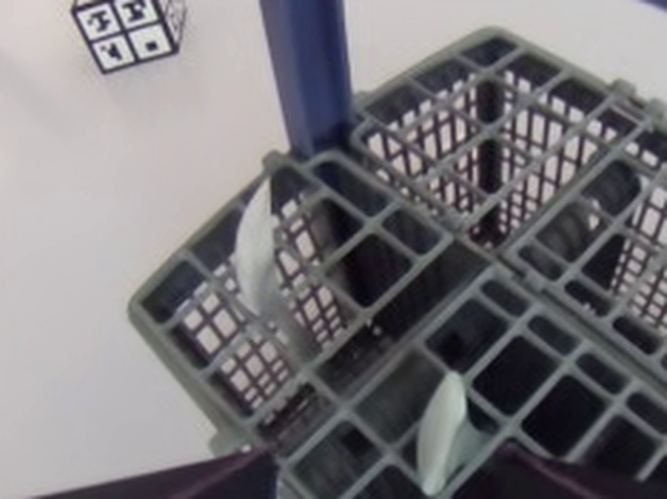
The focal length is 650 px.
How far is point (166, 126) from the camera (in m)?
0.371
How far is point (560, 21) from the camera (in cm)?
38.5
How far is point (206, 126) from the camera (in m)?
0.366
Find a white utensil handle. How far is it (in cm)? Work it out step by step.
Position in the image: (437, 420)
Edges: (423, 487), (457, 373)
Size in the image = sqrt((457 - 423)^2 + (487 - 373)^2) = 119 px
Real size: about 2.5 cm
Depth = focal length * real size / size in the image = 650 * 2.5 / 119 = 13.7 cm
